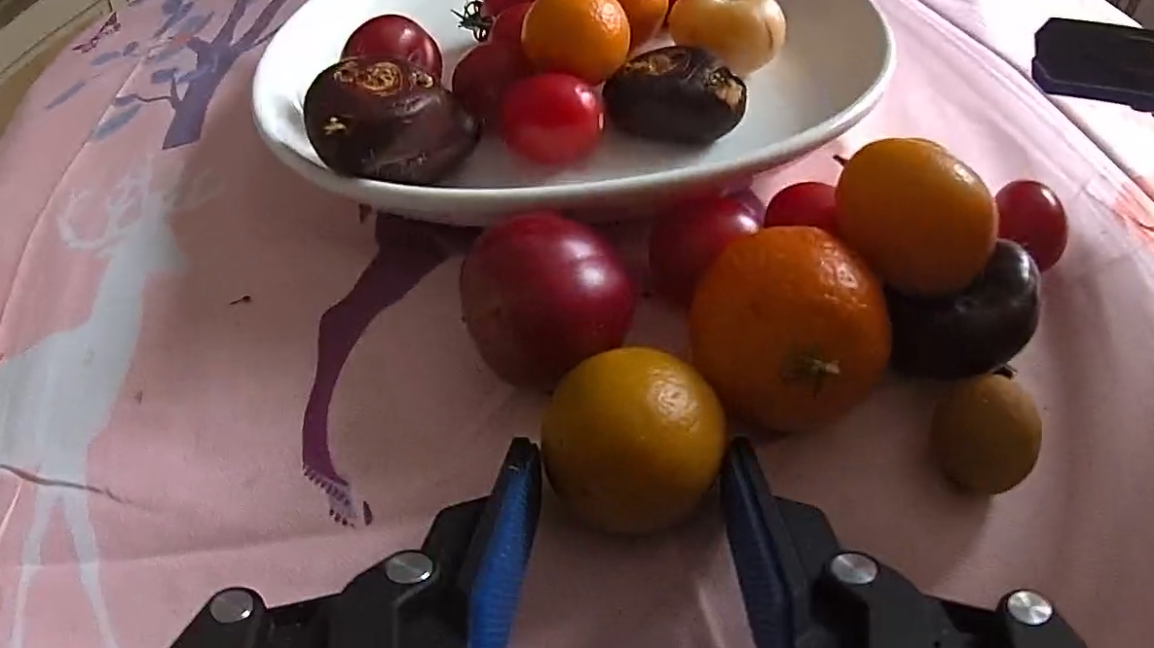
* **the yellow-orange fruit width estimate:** 3.5 cm
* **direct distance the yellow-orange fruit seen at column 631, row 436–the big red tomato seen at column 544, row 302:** 3.5 cm
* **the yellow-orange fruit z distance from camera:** 10.6 cm
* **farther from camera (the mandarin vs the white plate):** the white plate
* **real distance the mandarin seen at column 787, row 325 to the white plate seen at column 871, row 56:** 13.7 cm
